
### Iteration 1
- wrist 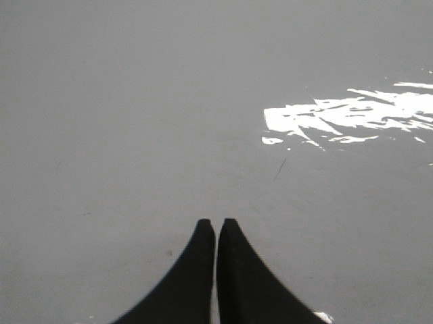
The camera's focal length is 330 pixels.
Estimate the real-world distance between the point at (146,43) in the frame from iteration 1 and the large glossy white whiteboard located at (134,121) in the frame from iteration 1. Around 71mm.

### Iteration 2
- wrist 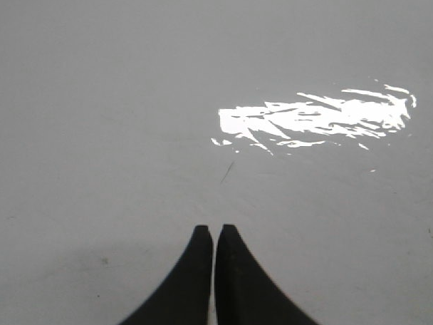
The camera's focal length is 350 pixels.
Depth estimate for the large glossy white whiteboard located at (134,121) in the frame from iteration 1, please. Around 241mm.
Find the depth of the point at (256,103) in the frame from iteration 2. Around 239mm.
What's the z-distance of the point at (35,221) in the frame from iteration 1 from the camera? Around 218mm.
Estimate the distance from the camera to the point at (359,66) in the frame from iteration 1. Around 241mm.
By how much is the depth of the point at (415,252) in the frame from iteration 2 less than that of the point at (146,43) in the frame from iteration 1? 65mm.
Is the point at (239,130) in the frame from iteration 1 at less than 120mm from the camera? No.
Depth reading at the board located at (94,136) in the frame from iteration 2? Around 225mm.
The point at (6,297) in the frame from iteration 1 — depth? Around 200mm.
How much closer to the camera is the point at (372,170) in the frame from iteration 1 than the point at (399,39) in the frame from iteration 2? 50mm.
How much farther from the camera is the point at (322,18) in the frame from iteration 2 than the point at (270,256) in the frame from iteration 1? 72mm.
